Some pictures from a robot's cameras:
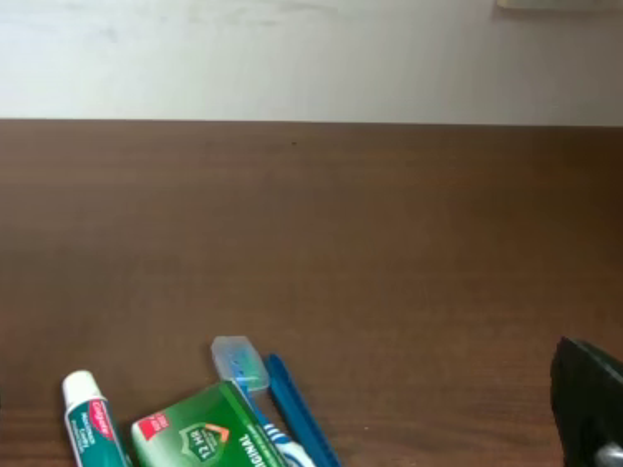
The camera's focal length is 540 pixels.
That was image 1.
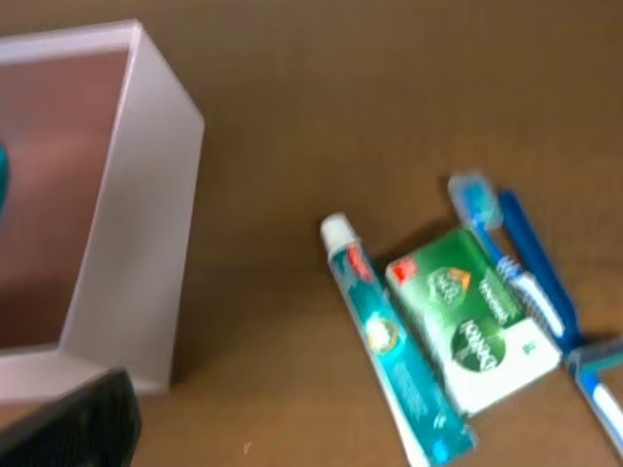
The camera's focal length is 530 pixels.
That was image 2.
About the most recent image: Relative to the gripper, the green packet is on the right.
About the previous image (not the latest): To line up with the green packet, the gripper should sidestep left.
